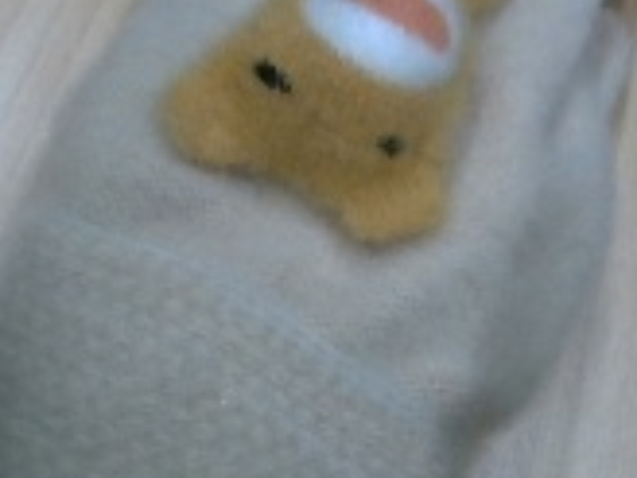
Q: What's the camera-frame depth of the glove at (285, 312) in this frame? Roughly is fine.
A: Its depth is about 4 inches.
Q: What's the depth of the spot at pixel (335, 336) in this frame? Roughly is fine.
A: Its depth is about 4 inches.
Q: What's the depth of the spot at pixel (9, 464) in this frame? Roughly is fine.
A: Its depth is about 4 inches.
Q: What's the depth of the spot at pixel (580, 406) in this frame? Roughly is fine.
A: Its depth is about 6 inches.
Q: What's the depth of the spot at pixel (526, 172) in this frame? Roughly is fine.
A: Its depth is about 5 inches.
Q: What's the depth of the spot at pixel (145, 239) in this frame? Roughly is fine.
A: Its depth is about 4 inches.
